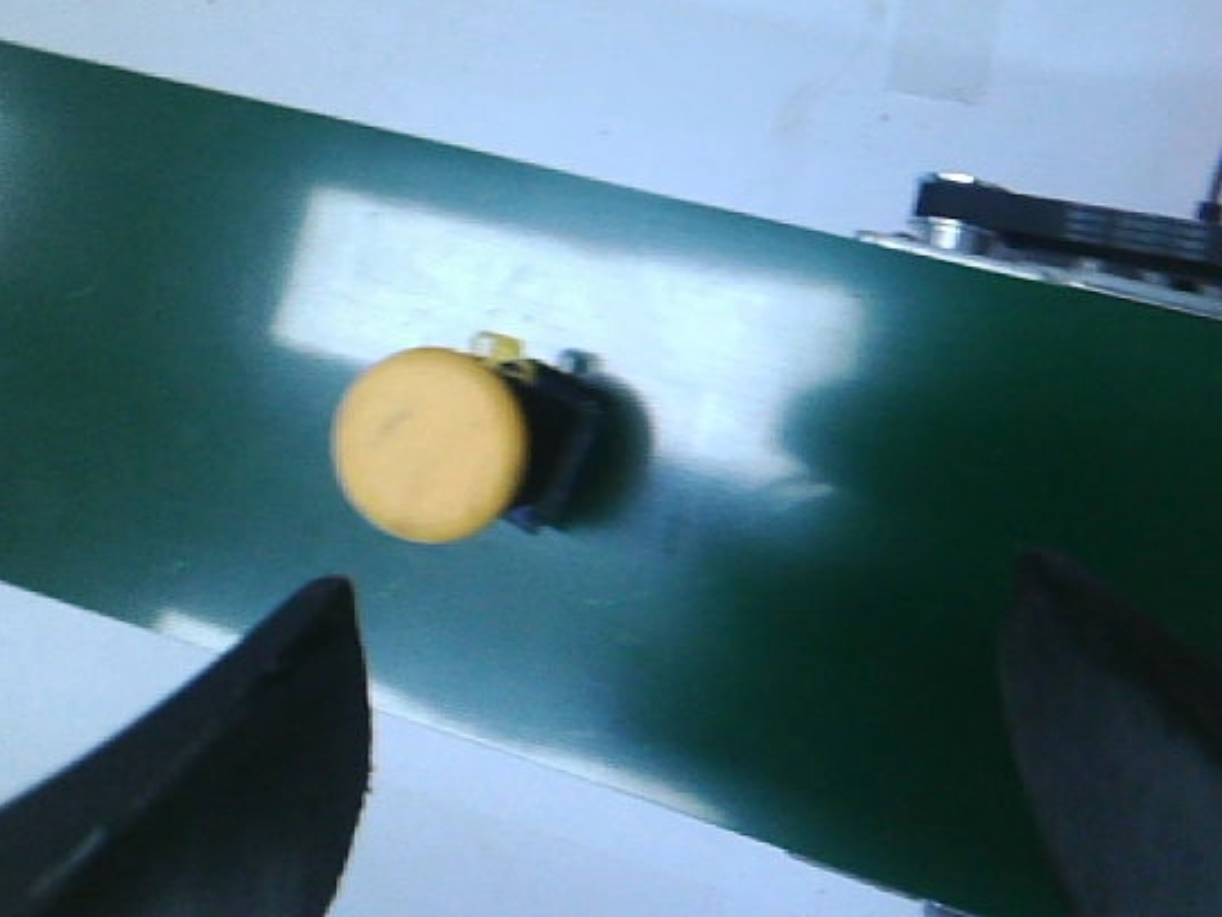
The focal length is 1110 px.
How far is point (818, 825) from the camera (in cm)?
26.4
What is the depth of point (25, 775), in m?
0.375
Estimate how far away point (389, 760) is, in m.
0.355
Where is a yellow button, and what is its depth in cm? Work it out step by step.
Position in the image: (432, 443)
Edge pixels: (333, 444), (525, 444)
Size in the image = 525 - 333 = 192 px
True size: about 3.2 cm
Distance = focal length * true size / size in the image = 1110 * 3.2 / 192 = 18.5 cm
